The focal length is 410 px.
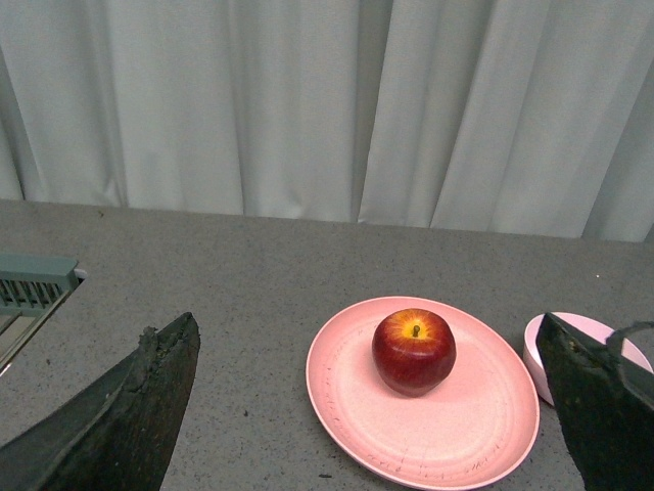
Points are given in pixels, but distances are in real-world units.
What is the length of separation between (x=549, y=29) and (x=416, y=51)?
179mm

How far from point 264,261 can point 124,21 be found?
1.250 feet

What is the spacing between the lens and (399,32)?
537mm

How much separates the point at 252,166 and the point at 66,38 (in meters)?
0.314

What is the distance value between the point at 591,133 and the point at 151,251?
0.682 meters

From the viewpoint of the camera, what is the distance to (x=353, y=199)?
2.290ft

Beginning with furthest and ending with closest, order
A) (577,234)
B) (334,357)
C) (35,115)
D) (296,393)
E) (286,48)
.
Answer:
(577,234) > (35,115) > (286,48) > (334,357) > (296,393)

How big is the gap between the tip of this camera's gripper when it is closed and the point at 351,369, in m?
0.343

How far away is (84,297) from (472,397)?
0.482 m

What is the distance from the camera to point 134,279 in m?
0.555

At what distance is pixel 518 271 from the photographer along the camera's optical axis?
616 millimetres

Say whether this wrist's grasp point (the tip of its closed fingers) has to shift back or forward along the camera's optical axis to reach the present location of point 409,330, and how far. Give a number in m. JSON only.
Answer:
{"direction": "forward", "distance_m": 0.286}

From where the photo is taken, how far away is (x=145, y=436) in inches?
2.97

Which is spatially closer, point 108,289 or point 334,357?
point 334,357

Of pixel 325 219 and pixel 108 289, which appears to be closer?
pixel 108 289

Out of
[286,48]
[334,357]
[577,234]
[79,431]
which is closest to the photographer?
[79,431]

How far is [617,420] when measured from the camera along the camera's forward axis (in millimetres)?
74

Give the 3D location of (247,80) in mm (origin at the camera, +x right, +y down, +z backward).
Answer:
(-115, -251, -597)

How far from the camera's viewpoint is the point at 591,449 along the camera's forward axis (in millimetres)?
81

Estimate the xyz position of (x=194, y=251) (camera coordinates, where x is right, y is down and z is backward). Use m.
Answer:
(-0.199, -0.001, -0.615)

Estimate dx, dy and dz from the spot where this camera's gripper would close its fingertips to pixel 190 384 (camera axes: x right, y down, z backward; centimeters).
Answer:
(-4.2, 1.2, 0.7)

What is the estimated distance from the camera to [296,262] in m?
0.602

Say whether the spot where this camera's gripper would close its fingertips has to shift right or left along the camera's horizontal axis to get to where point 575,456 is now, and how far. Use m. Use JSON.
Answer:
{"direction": "right", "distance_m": 0.043}

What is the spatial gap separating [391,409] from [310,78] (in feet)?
1.485

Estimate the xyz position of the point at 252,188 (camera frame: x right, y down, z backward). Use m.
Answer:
(-0.125, -0.107, -0.697)

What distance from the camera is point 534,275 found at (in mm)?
609
